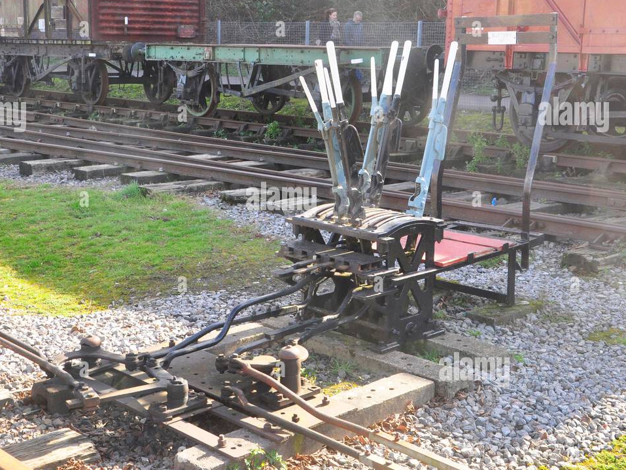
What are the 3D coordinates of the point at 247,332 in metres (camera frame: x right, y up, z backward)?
(-0.42, -0.62, -5.01)

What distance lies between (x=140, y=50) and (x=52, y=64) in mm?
3453

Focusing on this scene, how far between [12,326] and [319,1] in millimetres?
21028

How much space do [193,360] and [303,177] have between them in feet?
18.7

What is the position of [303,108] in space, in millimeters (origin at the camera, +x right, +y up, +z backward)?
(-209, 2659, -16632)

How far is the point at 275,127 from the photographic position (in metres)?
13.3

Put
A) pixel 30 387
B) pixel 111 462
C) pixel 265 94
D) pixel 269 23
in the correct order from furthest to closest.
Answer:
pixel 269 23
pixel 265 94
pixel 30 387
pixel 111 462

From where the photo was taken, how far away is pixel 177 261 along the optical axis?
687 centimetres

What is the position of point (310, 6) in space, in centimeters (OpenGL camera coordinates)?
(-9, 719, -2484)

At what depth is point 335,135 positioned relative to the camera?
15.4 ft

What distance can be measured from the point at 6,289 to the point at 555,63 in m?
4.36

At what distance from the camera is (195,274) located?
21.3 feet

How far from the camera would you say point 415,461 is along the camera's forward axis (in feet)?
11.9

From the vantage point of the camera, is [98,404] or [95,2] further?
[95,2]

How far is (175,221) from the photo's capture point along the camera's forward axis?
26.7ft

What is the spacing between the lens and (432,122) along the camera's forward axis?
5349 mm

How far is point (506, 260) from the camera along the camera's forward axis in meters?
7.05

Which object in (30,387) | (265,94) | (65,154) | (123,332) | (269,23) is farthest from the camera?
(269,23)

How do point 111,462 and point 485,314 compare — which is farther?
point 485,314

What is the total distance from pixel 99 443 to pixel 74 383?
316 mm

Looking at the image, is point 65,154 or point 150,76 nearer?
point 65,154

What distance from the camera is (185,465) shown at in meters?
3.36

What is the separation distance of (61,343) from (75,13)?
13750 millimetres
